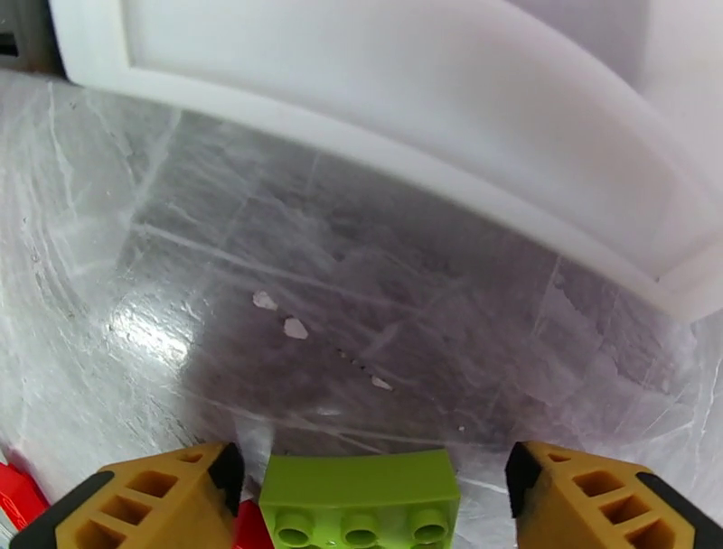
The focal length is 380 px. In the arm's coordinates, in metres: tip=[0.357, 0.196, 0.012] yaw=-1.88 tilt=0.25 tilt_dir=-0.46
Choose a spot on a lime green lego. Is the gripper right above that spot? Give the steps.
Lime green lego: at (389, 502)
Going straight down, the gripper lands at: (379, 464)
Error right in the image ≈ 0.002 m
Error up in the image ≈ 0.002 m
Image right, in the arm's axes = (cos(yaw), sin(yaw)) = (cos(-1.88), sin(-1.88)) = (-0.304, -0.953)
Image up, in the arm's axes = (-sin(yaw), cos(yaw)) = (0.953, -0.304)
Move = error right × image right + error up × image up = 0.002 × (-0.304, -0.953) + 0.002 × (0.953, -0.304) = (0.001, -0.003) m
Target = tip + move = (0.357, 0.196) + (0.001, -0.003) = (0.358, 0.193) m
Length of the move = √(0.001² + (-0.003)²) = 0.003 m
Lined up (within 0.02 m)? 0.003 < 0.02, so yes
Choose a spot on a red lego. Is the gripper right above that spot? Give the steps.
Red lego: at (252, 535)
Going straight down, the gripper lands at: (379, 464)
Error right in the image ≈ -0.037 m
Error up in the image ≈ -0.025 m
Image right, in the arm's axes = (cos(yaw), sin(yaw)) = (cos(-1.88), sin(-1.88)) = (-0.304, -0.953)
Image up, in the arm's axes = (-sin(yaw), cos(yaw)) = (0.953, -0.304)
Move = error right × image right + error up × image up = -0.037 × (-0.304, -0.953) + (-0.025) × (0.953, -0.304) = (-0.013, 0.043) m
Target = tip + move = (0.357, 0.196) + (-0.013, 0.043) = (0.344, 0.239) m
Length of the move = √((-0.013)² + 0.043²) = 0.045 m
Lined up (within 0.02 m)? 0.045 ≥ 0.02, so no
